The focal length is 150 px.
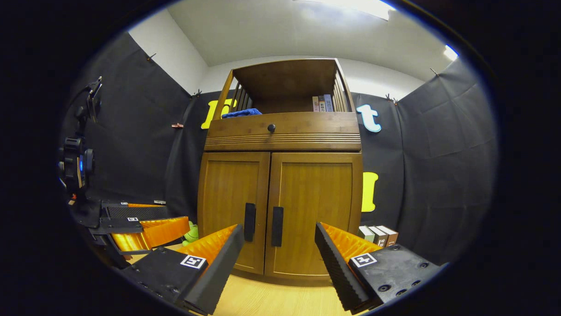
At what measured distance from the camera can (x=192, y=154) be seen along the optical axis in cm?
99.4

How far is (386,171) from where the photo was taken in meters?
0.859

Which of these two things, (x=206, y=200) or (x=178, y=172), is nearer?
(x=206, y=200)

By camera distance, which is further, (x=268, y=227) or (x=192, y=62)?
(x=192, y=62)

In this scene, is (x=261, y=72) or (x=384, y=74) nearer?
(x=261, y=72)

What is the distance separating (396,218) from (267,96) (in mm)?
1406

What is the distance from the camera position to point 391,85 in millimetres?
1387

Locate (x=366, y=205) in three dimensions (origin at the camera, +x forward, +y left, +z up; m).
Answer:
(0.839, -0.586, -0.363)

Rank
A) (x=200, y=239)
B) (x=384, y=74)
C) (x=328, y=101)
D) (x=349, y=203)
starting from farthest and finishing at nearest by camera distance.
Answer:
(x=384, y=74), (x=328, y=101), (x=349, y=203), (x=200, y=239)

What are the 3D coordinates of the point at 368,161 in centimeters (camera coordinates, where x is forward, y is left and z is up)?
(90.5, -61.3, -2.9)

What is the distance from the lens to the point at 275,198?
16.63 inches

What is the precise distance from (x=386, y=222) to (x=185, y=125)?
1829mm

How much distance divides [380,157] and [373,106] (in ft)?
1.715

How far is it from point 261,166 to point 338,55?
2438mm

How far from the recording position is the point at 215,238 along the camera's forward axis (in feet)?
0.338

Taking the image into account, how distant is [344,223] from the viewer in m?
0.357

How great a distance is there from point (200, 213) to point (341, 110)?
78.9 cm

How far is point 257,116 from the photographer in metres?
0.522

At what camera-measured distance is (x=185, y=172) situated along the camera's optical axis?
95.7 cm

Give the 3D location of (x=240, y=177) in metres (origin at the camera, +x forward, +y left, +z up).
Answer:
(0.464, 0.132, -0.072)

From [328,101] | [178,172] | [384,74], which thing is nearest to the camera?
[328,101]

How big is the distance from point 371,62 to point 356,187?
8.606 ft

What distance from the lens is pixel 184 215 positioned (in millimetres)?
838
